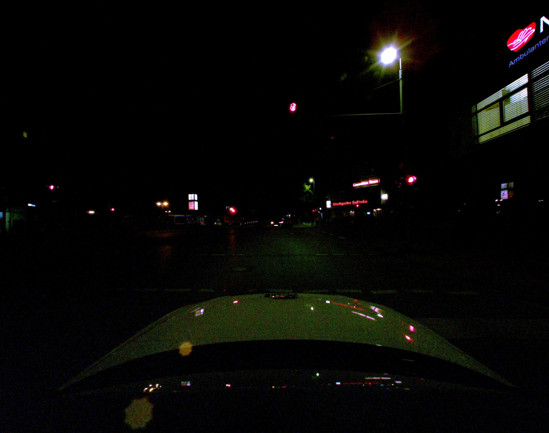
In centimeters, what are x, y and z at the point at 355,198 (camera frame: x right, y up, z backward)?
(1372, 294, -3659)

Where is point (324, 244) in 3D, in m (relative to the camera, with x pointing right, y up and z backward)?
(2.55, -1.59, -11.36)

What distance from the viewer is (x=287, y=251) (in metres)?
8.96

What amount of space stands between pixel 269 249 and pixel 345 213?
1341 inches

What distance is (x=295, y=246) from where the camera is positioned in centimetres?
1045

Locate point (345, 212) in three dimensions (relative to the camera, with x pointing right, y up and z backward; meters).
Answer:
(14.13, 0.63, -43.08)

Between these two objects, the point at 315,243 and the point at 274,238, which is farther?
the point at 274,238

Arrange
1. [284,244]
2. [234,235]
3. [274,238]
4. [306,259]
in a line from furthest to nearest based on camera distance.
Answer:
1. [234,235]
2. [274,238]
3. [284,244]
4. [306,259]

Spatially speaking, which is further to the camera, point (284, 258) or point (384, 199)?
point (384, 199)

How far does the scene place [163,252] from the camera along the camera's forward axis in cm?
970

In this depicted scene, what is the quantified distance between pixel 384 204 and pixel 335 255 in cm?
3052

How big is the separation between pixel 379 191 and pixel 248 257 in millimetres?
31235

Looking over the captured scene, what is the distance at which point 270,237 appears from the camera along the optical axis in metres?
15.5

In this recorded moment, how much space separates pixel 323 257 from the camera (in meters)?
7.64

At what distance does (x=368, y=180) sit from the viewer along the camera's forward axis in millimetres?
34576

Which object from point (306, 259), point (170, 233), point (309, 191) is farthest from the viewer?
point (309, 191)

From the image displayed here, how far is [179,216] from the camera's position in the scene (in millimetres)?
51040

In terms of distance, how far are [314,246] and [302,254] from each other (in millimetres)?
2404

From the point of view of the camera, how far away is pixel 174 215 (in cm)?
4985

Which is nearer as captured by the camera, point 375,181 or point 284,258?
point 284,258

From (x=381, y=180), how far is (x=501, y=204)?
20.1 m

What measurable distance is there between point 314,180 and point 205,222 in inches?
1210

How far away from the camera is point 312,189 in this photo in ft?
133
